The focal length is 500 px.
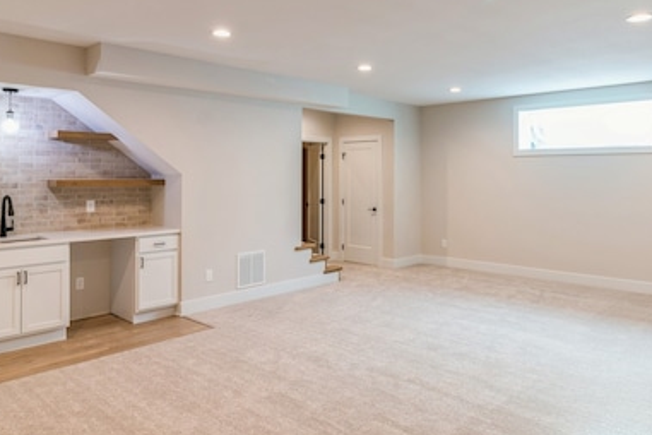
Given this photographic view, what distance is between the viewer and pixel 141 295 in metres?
5.12

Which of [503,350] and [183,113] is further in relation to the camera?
[183,113]

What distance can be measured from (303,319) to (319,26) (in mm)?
2830

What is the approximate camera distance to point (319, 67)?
5.21 metres

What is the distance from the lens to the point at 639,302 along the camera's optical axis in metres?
5.55

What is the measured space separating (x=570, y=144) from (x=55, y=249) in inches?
238

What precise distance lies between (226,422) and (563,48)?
3.93 m

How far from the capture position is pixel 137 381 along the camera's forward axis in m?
3.73

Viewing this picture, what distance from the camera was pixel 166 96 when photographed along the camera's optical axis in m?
5.12

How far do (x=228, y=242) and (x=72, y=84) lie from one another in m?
2.23

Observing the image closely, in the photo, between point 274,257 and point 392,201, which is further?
point 392,201

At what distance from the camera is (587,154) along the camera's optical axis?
629 cm

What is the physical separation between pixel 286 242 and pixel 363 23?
333cm

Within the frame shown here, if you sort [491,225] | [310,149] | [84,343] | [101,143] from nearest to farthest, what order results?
[84,343], [101,143], [491,225], [310,149]

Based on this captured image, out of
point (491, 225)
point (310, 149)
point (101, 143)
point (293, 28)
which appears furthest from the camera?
point (310, 149)

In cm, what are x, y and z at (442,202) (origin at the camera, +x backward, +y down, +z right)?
(-794, -25, 187)

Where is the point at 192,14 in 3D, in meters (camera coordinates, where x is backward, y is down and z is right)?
(-3.50, -1.43, -0.93)

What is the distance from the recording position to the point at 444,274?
23.9ft

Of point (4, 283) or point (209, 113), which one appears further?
point (209, 113)

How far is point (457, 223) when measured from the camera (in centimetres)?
776

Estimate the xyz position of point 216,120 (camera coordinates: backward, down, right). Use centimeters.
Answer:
(-554, -108, -119)

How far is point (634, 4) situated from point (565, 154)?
3.68 metres

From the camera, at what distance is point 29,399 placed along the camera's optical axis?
3464 mm
